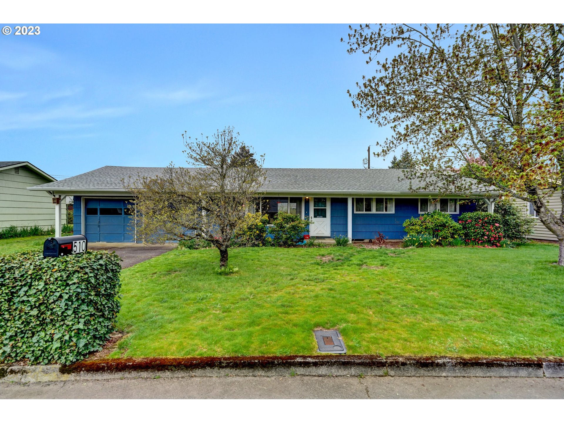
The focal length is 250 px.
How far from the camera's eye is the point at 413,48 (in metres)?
6.89

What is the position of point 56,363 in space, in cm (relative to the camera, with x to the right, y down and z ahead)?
(-247, 166, 270)

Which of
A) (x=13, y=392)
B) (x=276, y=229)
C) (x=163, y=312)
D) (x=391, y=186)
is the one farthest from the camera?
(x=391, y=186)

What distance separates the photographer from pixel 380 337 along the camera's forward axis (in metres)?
3.29

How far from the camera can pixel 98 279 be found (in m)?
2.99

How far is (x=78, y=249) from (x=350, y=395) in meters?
3.61

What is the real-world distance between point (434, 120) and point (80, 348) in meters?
8.83

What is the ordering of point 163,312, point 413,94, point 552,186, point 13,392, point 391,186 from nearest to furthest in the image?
point 13,392 → point 163,312 → point 552,186 → point 413,94 → point 391,186

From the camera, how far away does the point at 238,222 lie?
6.42 meters

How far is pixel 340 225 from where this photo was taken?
12688 millimetres

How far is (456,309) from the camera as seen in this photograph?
426 cm

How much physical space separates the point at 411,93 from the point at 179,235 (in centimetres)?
744

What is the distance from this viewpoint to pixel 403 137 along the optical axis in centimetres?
784

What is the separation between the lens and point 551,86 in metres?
5.85

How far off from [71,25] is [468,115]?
992 centimetres

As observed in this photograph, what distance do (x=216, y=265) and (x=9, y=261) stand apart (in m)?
4.74

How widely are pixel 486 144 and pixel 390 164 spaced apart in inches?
1750

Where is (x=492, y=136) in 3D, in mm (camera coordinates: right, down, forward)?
(5585, -1989, 6531)

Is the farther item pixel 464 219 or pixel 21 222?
pixel 21 222

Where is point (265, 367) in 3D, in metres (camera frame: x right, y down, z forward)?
(-0.18, 1.70, 2.70)

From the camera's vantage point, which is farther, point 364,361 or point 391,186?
point 391,186

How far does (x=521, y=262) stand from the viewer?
24.8 feet

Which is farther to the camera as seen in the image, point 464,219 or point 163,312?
point 464,219
